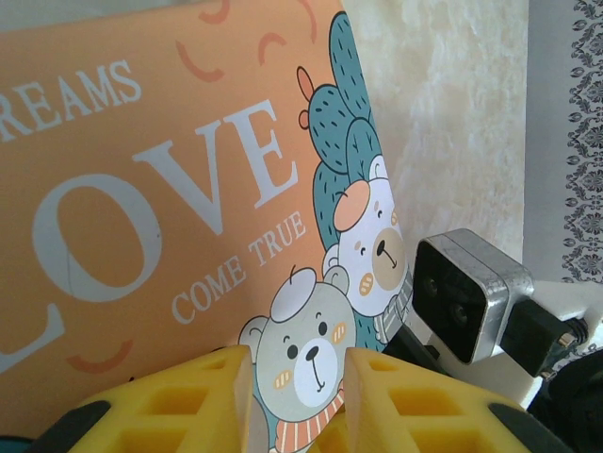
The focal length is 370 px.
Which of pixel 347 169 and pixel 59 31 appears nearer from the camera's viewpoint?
pixel 59 31

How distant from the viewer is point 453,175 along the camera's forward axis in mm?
349

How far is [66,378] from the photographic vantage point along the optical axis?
0.07 metres

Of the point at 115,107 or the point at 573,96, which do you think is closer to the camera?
the point at 115,107

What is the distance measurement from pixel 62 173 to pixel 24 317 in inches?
1.03

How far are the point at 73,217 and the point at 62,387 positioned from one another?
0.03 m

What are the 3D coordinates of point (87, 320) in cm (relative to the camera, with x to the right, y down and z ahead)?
(-4.0, 1.7, 7.1)

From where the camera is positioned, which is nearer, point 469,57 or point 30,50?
point 30,50

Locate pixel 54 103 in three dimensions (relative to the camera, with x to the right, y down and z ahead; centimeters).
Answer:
(-4.4, -2.3, 6.7)

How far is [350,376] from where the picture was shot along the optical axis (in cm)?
8.3

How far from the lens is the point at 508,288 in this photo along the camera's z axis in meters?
0.13

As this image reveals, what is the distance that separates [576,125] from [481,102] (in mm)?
234

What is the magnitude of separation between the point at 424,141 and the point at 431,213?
6.3 centimetres

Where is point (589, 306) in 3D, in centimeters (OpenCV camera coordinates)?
(10.7, 2.8, 13.3)

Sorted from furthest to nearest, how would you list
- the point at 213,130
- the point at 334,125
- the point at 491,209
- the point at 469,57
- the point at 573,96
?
the point at 573,96 > the point at 491,209 > the point at 469,57 > the point at 334,125 > the point at 213,130

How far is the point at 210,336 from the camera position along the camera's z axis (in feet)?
0.30

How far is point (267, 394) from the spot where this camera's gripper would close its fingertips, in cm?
1.9

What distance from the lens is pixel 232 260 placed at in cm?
9.5

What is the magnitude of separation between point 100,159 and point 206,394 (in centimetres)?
5.0

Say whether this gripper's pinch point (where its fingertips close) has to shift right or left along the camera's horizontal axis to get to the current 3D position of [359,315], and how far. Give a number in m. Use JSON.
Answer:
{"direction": "right", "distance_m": 0.022}

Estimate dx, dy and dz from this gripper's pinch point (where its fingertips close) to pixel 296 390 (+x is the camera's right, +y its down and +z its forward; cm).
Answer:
(0.0, 1.5, 2.0)

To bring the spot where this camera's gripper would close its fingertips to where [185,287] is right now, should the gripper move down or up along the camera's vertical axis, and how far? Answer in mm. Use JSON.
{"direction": "up", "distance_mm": 21}

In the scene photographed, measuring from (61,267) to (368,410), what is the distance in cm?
6.1

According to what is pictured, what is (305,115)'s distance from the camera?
0.364ft

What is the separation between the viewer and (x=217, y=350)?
9.2cm

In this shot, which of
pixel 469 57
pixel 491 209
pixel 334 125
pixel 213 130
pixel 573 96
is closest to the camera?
pixel 213 130

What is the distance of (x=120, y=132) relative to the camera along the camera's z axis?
7.5 centimetres
